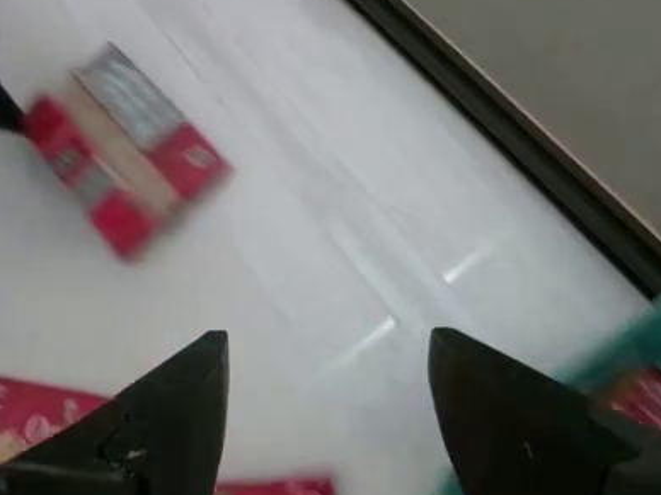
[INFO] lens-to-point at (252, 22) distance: 0.419 meters
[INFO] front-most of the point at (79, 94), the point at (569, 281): the point at (569, 281)
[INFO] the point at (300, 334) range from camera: 0.351 meters
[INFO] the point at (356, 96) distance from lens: 0.389 meters
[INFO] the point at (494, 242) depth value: 0.348 meters
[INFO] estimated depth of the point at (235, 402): 0.345 meters
